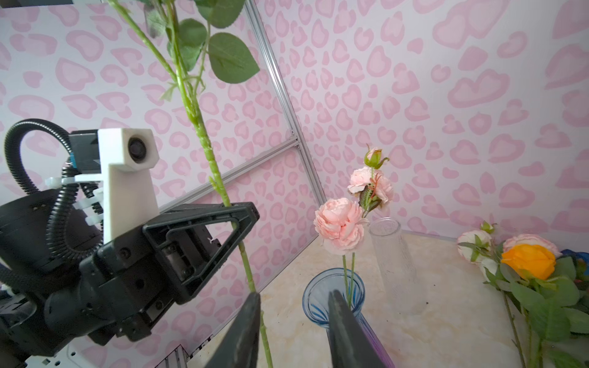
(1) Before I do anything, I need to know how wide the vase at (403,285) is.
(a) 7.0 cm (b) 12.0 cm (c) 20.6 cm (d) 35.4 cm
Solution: (a)
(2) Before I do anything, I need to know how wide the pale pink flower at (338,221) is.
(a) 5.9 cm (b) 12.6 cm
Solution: (a)
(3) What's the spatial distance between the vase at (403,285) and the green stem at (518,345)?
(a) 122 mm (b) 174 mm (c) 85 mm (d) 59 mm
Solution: (b)
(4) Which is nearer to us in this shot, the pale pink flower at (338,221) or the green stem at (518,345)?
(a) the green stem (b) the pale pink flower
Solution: (b)
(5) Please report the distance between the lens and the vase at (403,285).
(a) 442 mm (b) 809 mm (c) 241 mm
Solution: (a)
